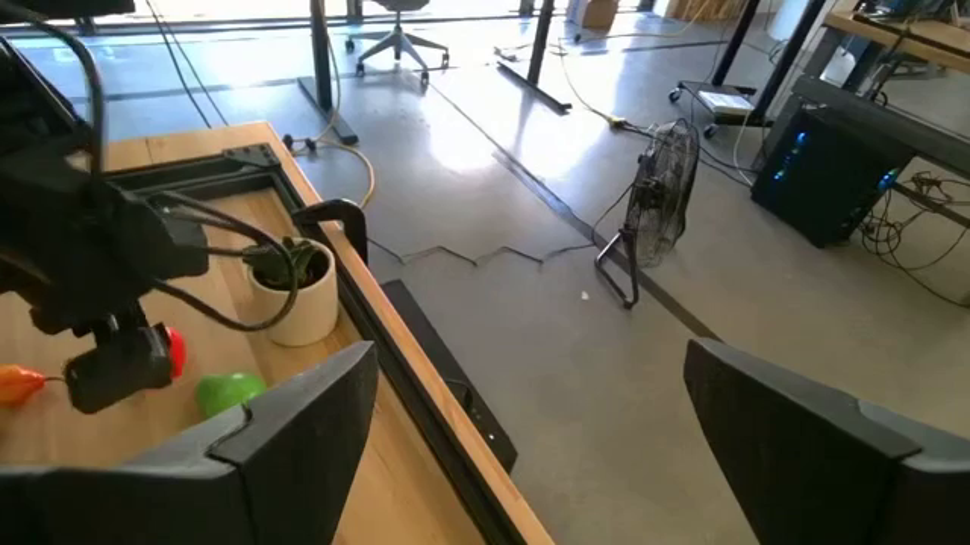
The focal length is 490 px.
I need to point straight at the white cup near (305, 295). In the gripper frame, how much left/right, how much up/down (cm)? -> left 17.7 cm, down 11.5 cm
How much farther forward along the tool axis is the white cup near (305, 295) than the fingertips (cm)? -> 30.0 cm
